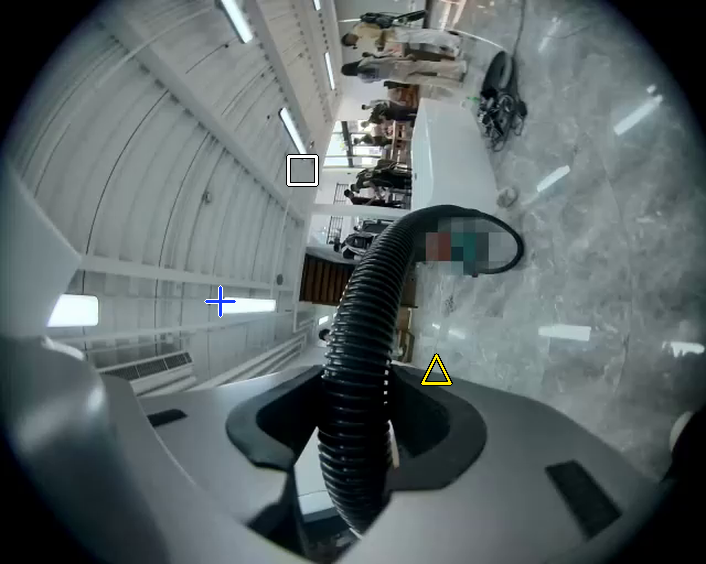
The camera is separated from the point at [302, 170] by 3.51m.
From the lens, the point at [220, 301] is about 1.59m away.
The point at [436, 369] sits 1.85m from the camera.
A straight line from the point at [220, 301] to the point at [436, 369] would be 2.71m long.
